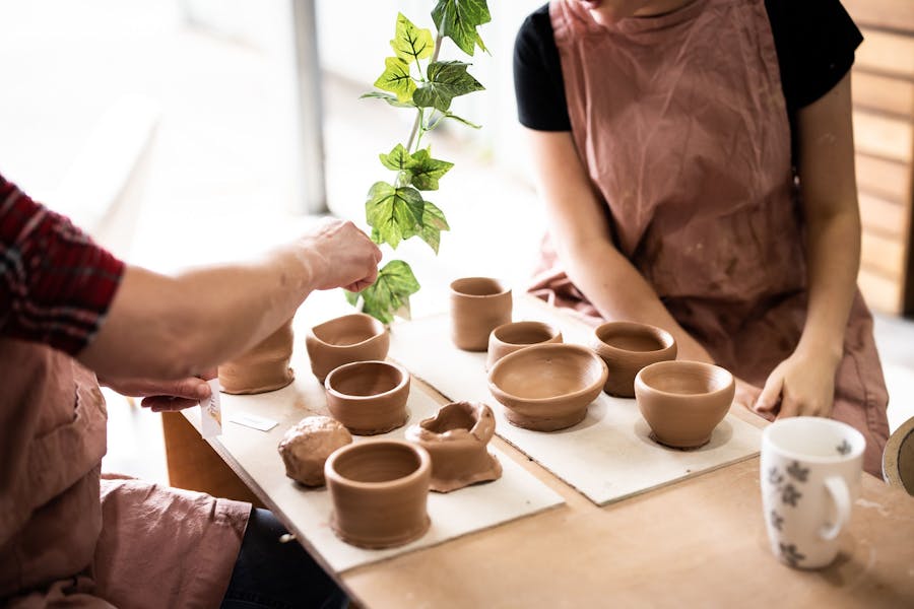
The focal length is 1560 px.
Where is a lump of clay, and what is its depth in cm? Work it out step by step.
Location: (312, 448)
Endpoints: (289, 477), (333, 419)
Span in pixels = sqrt((333 - 289)^2 + (477 - 419)^2) = 73 px
True span: about 6.1 cm
Distance from the camera = focal length * true span / span in pixels = 1560 * 6.1 / 73 = 130.4 cm
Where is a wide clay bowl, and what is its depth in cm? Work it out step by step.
Location: (547, 385)
Endpoints: (492, 394), (606, 375)
Span in pixels = sqrt((606 - 492)^2 + (394 - 375)^2) = 116 px
True span: about 10.8 cm
Distance from the camera = focal length * true span / span in pixels = 1560 * 10.8 / 116 = 145.2 cm
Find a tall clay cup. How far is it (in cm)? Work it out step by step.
Location: (379, 492)
Endpoints: (374, 548), (384, 440)
Span in pixels = sqrt((384 - 374)^2 + (548 - 440)^2) = 108 px
True span: about 8.7 cm
Distance from the camera = focal length * true span / span in pixels = 1560 * 8.7 / 108 = 125.7 cm
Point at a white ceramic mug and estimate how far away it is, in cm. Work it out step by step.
Location: (808, 486)
Endpoints: (800, 567), (815, 417)
Span in pixels = sqrt((815 - 800)^2 + (567 - 417)^2) = 151 px
True span: about 11.6 cm
Distance from the camera = focal length * true span / span in pixels = 1560 * 11.6 / 151 = 119.8 cm
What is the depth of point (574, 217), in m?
1.74
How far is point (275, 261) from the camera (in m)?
1.28
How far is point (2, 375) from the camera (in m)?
1.24
